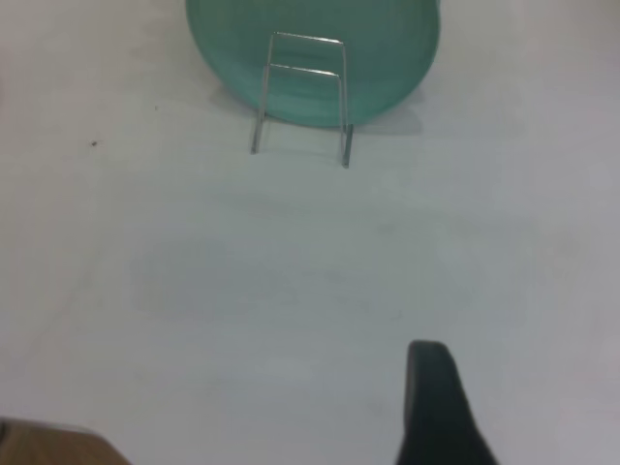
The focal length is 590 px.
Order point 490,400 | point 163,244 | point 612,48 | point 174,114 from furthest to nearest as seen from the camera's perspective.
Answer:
point 612,48
point 174,114
point 163,244
point 490,400

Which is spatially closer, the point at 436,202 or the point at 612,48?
the point at 436,202

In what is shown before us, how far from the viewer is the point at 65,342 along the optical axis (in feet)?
1.44

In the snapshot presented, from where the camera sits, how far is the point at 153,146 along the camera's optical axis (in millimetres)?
533

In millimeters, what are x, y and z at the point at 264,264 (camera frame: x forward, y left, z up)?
(477, 32, -22)

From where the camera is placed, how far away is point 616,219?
0.51 m

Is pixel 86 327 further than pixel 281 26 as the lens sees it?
No

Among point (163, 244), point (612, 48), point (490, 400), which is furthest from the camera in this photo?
point (612, 48)

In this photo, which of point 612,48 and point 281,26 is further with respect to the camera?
point 612,48

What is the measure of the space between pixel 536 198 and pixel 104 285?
0.37 meters

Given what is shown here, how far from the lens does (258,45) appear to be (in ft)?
1.67

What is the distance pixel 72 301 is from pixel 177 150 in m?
0.16

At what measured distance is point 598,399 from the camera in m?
0.43

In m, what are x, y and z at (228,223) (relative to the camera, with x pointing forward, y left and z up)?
(0.496, 0.065, 0.012)

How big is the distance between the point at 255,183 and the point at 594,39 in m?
0.40

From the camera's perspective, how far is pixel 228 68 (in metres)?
0.52

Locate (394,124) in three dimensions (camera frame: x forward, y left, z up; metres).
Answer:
(0.558, -0.085, 0.107)

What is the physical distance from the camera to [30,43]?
0.59 m

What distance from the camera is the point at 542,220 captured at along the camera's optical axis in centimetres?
51.0

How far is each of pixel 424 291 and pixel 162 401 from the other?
0.22m

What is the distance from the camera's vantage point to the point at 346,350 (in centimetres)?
44.3

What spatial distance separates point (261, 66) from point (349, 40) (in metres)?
0.08

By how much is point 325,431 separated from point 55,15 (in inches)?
19.47
